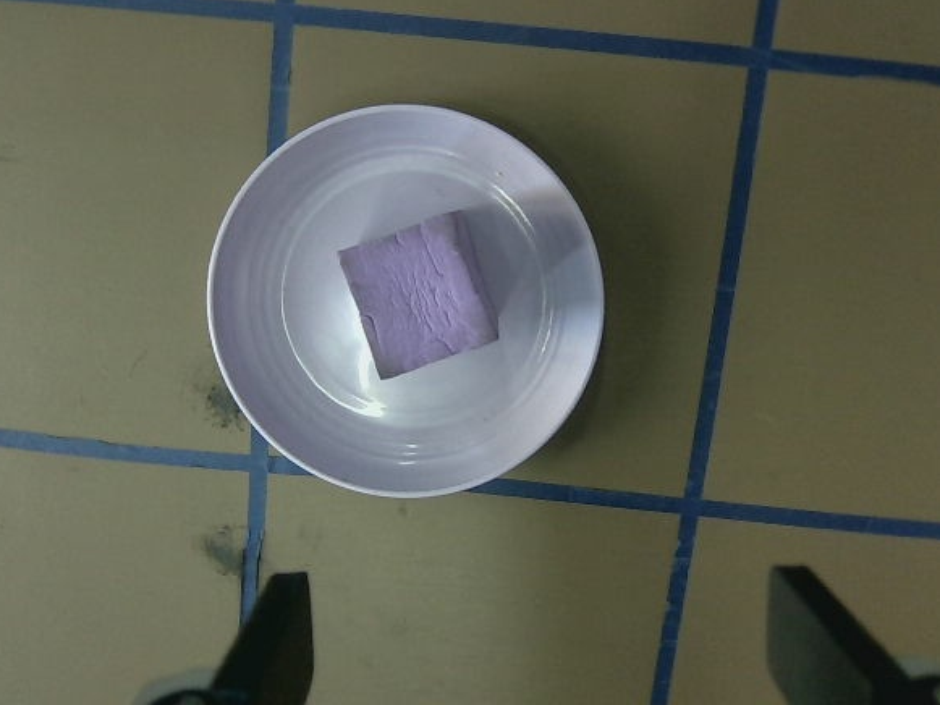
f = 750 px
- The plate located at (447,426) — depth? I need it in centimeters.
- Approximately 40.4 cm
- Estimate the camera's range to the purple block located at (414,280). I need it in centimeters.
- Approximately 33.7 cm
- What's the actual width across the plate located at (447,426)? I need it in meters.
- Approximately 0.198 m
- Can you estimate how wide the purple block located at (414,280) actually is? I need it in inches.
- Approximately 2.3 in
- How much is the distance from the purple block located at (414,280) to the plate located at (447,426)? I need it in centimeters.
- Approximately 10.2 cm
